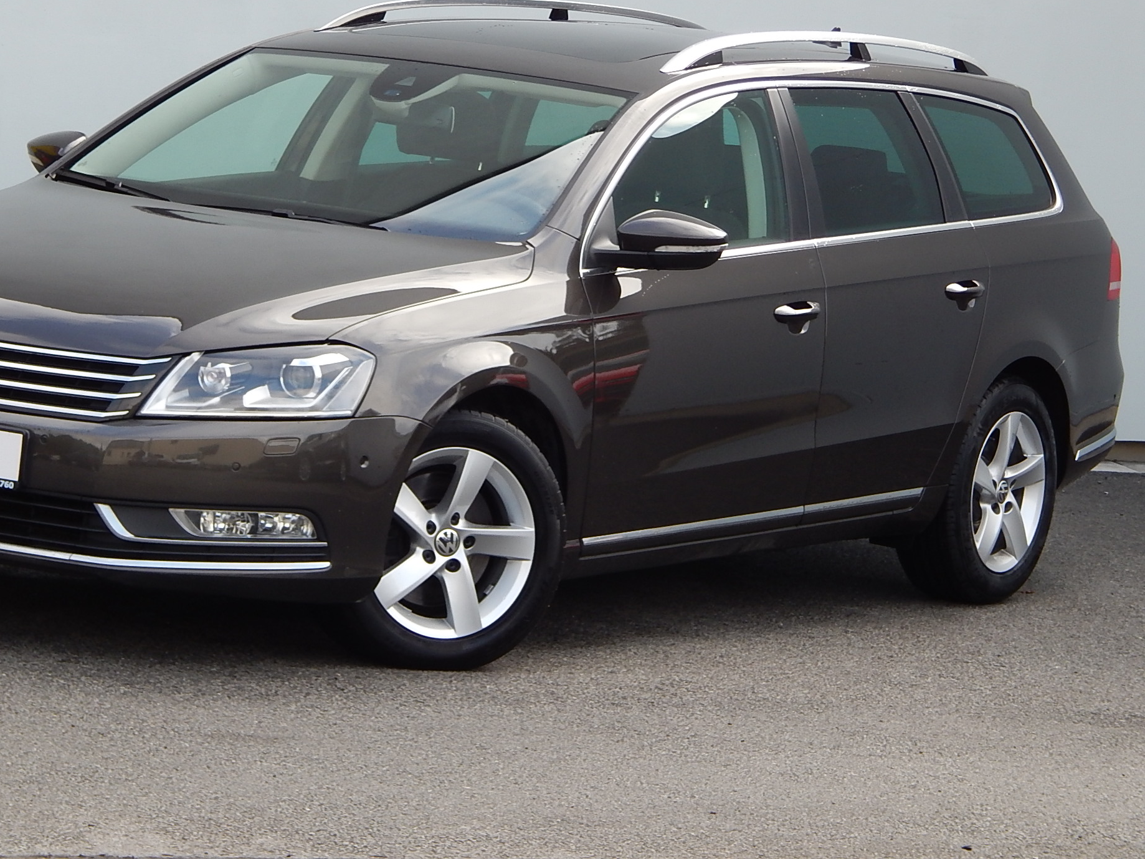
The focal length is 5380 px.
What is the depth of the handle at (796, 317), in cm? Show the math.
Endpoints: (772, 313), (820, 313)
Real size ≈ 11.9 cm
Size in pixels = 820 - 772 = 48 px
Distance = focal length · real size / size in pixels = 5380 · 11.9 / 48 = 1333.8 cm
